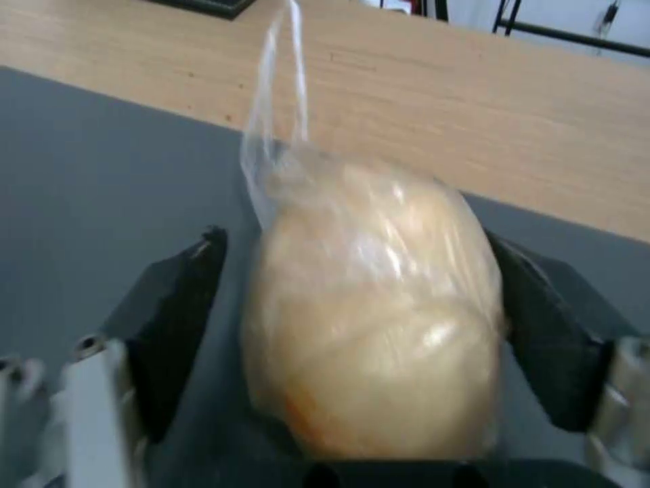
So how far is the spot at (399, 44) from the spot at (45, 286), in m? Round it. I'd say 0.28 metres.
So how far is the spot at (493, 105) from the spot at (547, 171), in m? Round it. I'd say 0.06 metres.
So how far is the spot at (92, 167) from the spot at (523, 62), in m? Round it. I'd say 0.33 metres.
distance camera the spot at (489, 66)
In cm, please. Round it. The spot at (489, 66) sits about 28 centimetres away.
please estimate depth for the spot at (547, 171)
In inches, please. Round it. Looks like 8 inches.
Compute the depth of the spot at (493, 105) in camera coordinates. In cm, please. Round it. It's about 24 centimetres away.
